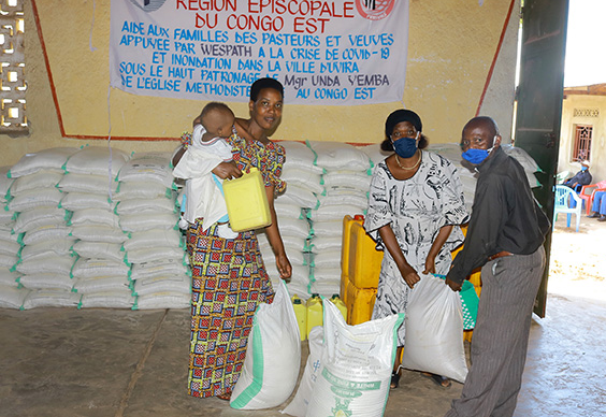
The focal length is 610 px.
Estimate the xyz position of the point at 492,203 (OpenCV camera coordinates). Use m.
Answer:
(0.90, -0.02, 2.90)

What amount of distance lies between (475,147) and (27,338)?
11.0ft

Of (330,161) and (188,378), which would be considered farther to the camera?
(330,161)

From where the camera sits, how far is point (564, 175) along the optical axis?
48.1 feet

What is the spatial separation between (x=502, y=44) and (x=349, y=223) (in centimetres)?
260

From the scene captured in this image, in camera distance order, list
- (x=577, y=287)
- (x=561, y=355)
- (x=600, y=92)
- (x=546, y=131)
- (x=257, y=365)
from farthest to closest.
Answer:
(x=600, y=92), (x=577, y=287), (x=546, y=131), (x=561, y=355), (x=257, y=365)

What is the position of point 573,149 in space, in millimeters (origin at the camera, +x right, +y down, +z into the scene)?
(7615, -1649, 17315)

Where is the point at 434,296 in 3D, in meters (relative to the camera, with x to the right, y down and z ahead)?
(0.75, 0.50, 3.47)

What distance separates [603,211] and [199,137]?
12.0 m

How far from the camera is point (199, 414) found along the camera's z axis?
3.34 m

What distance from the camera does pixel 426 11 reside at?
227 inches

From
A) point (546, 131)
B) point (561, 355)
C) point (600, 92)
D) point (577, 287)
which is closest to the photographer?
point (561, 355)

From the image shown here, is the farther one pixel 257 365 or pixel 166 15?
pixel 166 15

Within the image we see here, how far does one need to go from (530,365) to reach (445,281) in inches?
53.2

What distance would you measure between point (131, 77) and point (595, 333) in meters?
4.54

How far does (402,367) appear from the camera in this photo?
3956 millimetres

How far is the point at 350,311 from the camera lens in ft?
14.6

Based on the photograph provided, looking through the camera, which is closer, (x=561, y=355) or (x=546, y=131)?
(x=561, y=355)

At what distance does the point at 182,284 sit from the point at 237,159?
2.04 metres

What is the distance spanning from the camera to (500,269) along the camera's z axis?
2.98m

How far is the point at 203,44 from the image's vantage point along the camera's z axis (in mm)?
5586

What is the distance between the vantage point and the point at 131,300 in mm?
5020

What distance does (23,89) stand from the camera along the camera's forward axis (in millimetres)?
5712
